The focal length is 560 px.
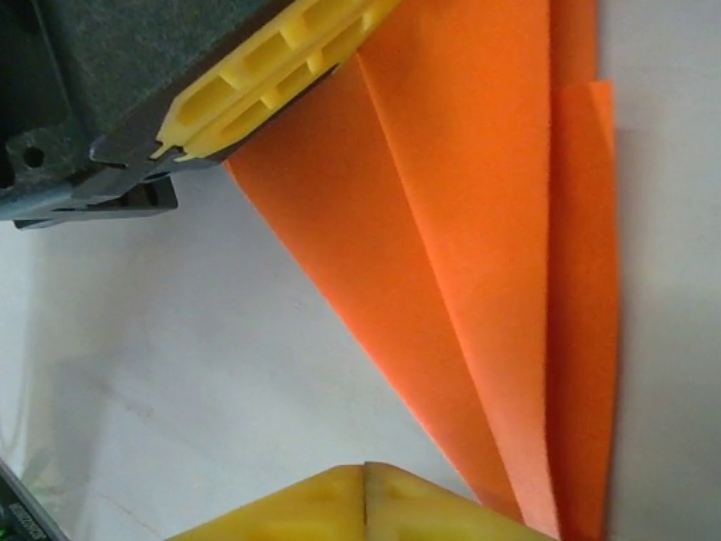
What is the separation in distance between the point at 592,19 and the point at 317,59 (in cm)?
4.6

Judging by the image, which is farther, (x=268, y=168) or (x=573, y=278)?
(x=268, y=168)

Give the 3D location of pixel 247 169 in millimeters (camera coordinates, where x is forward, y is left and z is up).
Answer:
(143, 29, 26)

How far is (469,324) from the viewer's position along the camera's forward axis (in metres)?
0.10

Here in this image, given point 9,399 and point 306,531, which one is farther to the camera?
point 9,399

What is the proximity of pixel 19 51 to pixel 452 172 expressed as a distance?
70mm

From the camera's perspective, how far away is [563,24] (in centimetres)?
8.6

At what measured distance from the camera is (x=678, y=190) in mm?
80

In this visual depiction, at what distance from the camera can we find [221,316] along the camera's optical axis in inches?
6.37

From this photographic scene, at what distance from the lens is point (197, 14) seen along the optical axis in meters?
0.07

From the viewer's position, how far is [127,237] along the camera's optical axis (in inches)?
7.65

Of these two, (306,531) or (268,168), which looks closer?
(306,531)

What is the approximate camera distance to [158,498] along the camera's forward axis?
20.7 cm

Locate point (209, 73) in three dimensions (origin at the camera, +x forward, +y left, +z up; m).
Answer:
(0.073, 0.020, 0.026)

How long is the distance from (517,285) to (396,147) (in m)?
0.04

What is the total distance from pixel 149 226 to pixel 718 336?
0.530 feet

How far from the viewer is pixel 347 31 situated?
0.324 ft
